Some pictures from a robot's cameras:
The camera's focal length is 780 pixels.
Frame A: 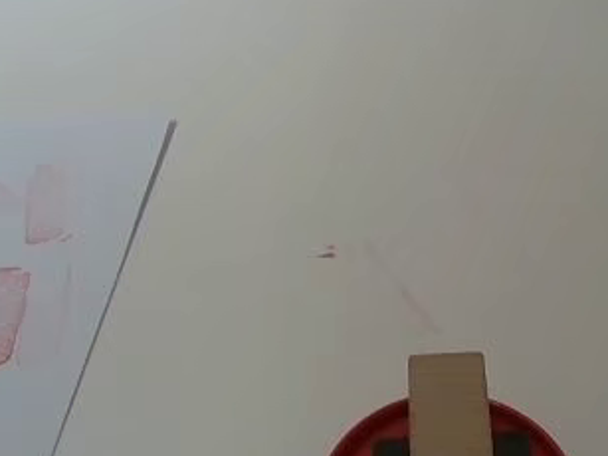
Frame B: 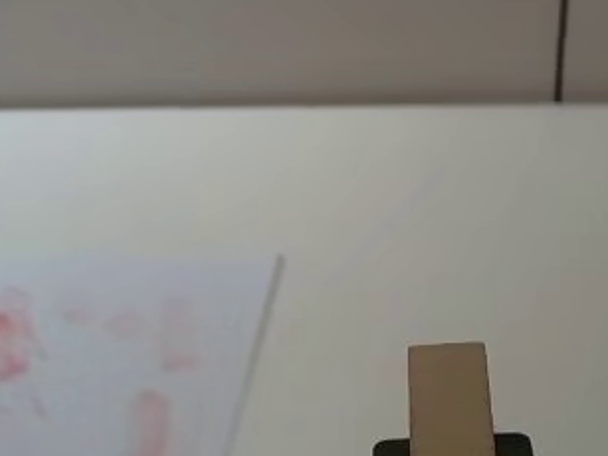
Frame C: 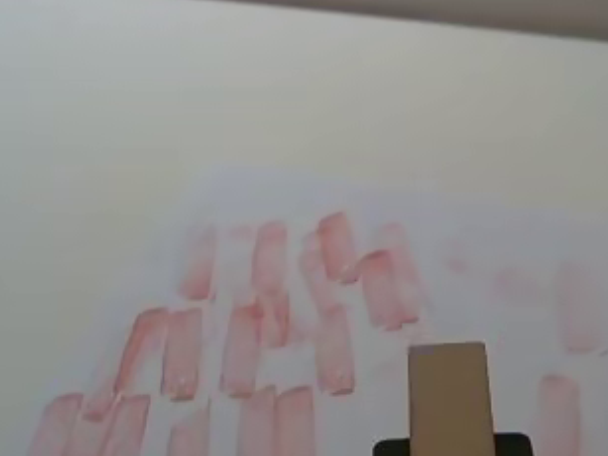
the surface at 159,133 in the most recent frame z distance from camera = 38 centimeters
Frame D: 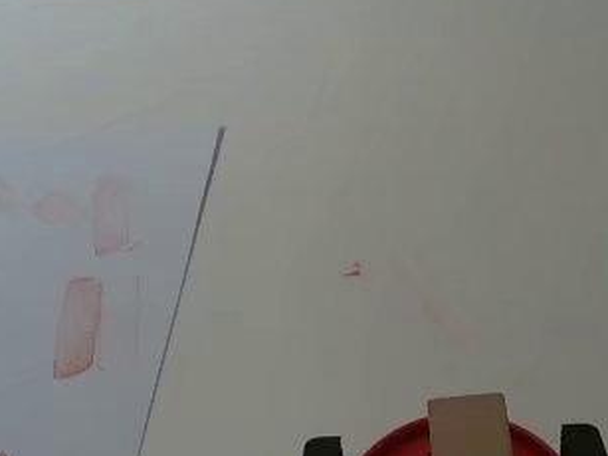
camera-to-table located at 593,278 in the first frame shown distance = 24 centimeters
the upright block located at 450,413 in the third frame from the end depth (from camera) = 16 centimeters
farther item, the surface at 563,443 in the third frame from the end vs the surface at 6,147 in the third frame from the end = the surface at 6,147 in the third frame from the end
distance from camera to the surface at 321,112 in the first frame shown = 31 centimeters
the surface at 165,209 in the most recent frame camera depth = 30 centimeters
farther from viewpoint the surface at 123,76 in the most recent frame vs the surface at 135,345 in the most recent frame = the surface at 123,76 in the most recent frame
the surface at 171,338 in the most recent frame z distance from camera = 26 centimeters
